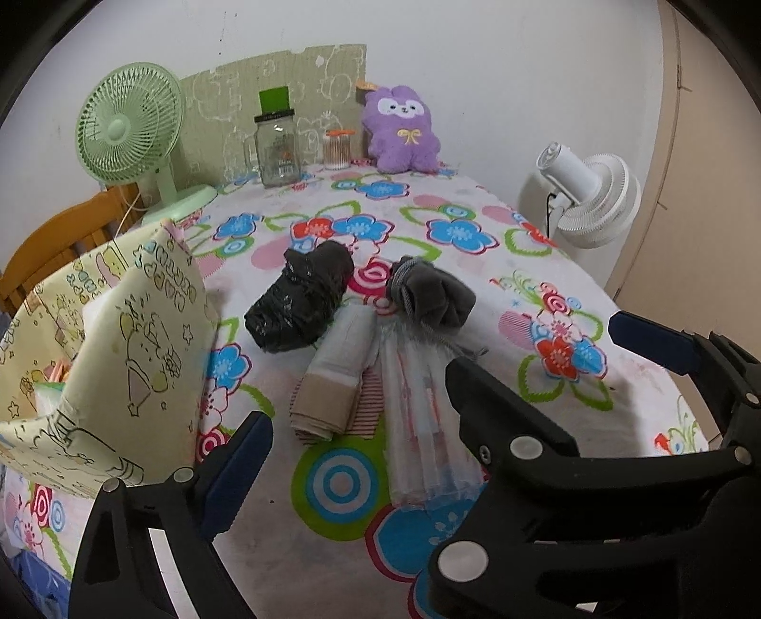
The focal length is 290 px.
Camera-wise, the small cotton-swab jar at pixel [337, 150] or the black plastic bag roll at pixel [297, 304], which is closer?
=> black plastic bag roll
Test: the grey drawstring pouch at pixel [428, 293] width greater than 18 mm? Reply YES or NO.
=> YES
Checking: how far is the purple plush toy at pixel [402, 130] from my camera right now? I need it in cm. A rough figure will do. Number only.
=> 44
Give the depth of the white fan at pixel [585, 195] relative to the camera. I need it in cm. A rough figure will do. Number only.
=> 53
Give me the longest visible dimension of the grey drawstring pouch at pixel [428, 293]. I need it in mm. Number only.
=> 60
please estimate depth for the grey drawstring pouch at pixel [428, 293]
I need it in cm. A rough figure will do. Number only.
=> 17
